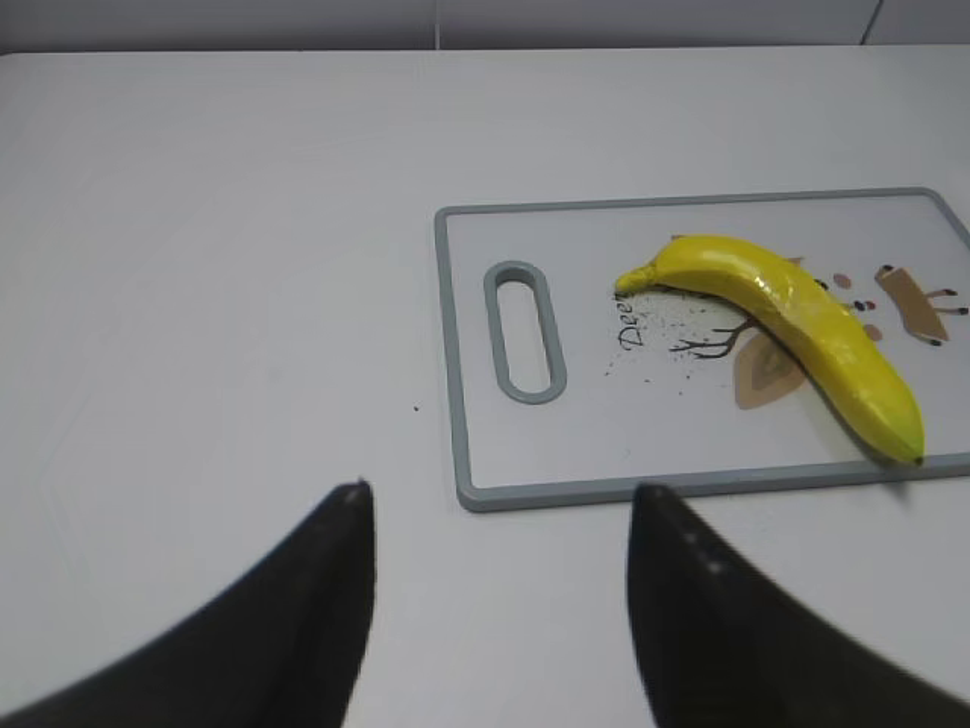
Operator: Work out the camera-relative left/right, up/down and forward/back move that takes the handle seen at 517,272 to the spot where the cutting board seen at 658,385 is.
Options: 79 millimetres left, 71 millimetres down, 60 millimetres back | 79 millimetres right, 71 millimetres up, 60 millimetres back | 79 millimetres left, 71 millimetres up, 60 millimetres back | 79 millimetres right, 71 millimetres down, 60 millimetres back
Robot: 79 millimetres right, 71 millimetres down, 60 millimetres back
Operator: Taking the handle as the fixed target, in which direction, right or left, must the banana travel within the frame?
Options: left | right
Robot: left
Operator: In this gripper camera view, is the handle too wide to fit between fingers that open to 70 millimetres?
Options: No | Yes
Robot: No
